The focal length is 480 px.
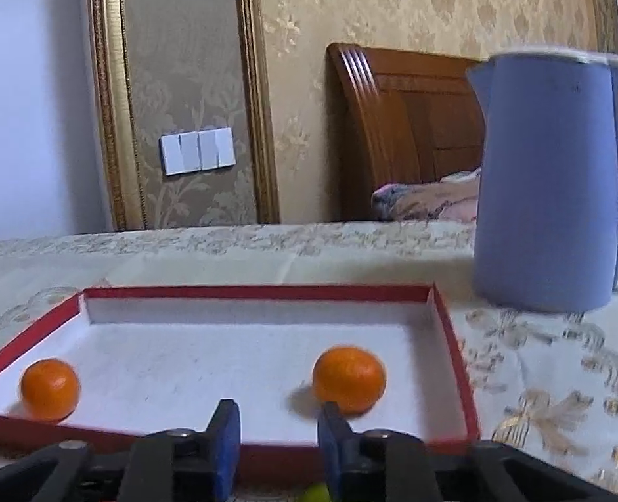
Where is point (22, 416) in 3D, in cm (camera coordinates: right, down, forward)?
(-19.9, 11.3, 28.4)

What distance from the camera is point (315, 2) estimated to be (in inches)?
49.03

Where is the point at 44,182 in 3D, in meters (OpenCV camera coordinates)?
(-0.591, -0.164, 0.984)

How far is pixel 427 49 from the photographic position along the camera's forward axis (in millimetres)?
1517

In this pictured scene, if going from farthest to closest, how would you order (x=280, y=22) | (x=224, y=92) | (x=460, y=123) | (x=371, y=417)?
(x=460, y=123), (x=280, y=22), (x=224, y=92), (x=371, y=417)

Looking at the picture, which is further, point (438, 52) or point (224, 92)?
point (438, 52)

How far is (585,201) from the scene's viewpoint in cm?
37.7

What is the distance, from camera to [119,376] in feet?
1.114

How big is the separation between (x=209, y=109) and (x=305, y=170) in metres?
0.331

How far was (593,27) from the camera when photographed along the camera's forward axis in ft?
7.251

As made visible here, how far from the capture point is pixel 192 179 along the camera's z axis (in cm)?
110.0

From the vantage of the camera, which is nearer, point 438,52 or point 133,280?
point 133,280

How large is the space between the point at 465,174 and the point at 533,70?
3.789 feet

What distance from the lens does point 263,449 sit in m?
0.214

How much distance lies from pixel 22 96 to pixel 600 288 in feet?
3.635

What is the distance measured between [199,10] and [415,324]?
3.126 feet

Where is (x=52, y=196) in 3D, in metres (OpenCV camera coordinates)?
(-0.579, -0.134, 1.002)

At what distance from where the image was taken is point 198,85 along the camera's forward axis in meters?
1.062

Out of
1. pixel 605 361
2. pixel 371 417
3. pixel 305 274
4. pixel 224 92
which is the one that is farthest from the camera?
pixel 224 92

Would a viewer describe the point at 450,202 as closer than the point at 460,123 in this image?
Yes

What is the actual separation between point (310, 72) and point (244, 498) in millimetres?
1221

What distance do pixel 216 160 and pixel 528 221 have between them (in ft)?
2.776

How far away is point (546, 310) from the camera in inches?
15.76
